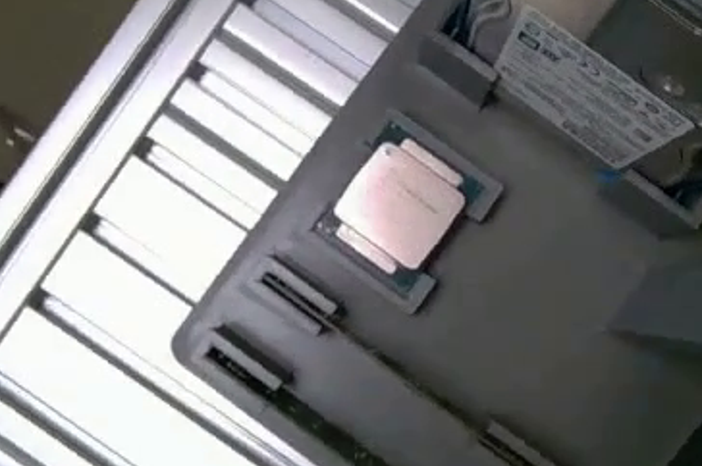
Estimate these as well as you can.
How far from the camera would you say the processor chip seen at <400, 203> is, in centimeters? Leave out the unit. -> 30.5
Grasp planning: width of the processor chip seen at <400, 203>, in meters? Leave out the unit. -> 0.042
